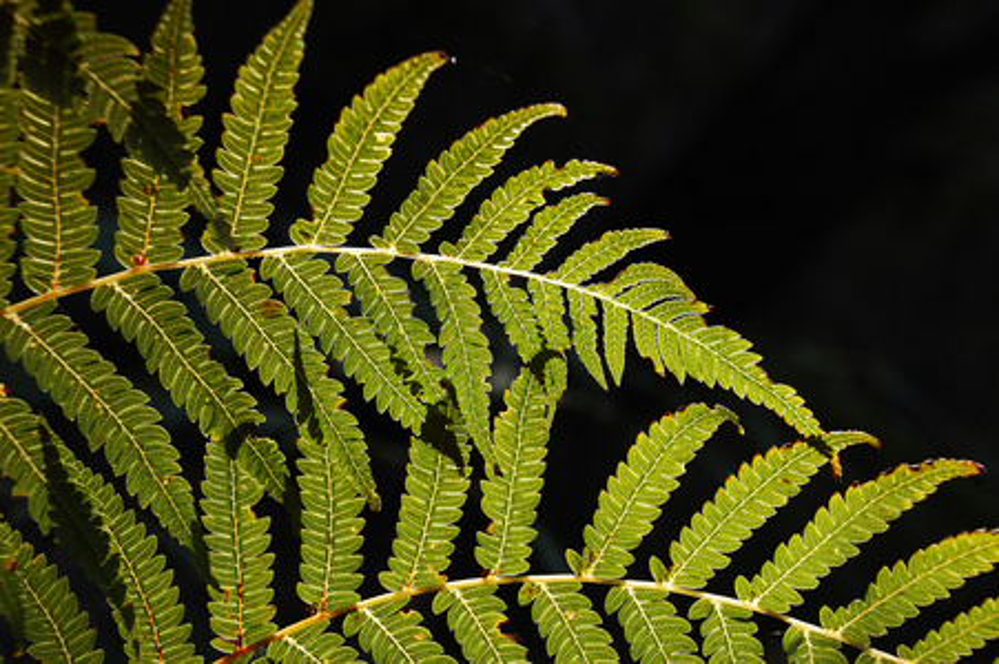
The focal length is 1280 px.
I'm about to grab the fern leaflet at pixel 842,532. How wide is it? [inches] That'd be about 0.6 inches.
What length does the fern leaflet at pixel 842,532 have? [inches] 2.8 inches or so.
